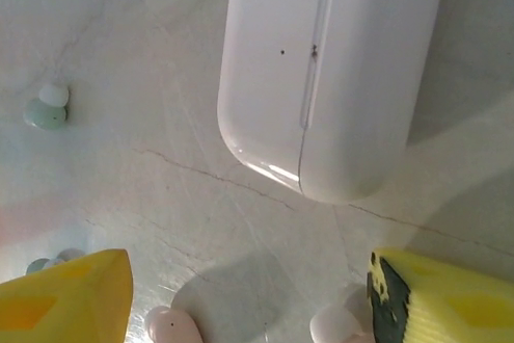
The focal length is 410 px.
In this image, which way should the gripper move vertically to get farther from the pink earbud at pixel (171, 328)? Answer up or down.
up
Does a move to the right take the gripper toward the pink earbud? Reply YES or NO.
NO
